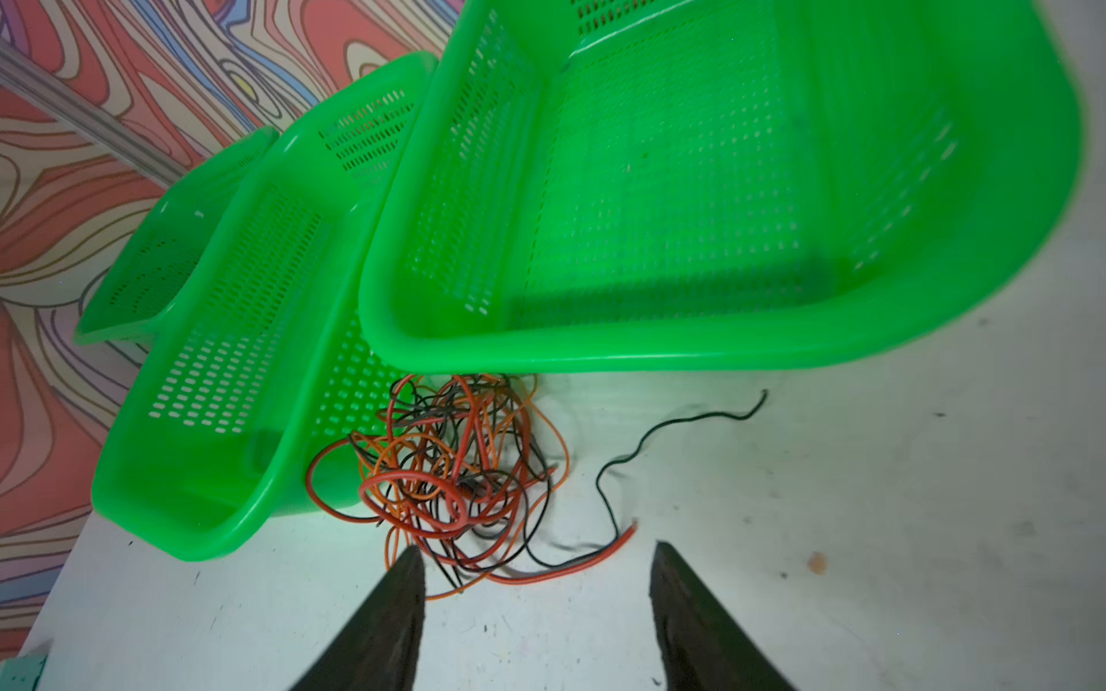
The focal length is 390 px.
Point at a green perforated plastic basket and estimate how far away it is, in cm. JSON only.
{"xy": [262, 375], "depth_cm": 39.5}
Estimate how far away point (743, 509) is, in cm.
17.3
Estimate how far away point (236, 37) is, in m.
0.454
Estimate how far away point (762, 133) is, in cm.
24.1
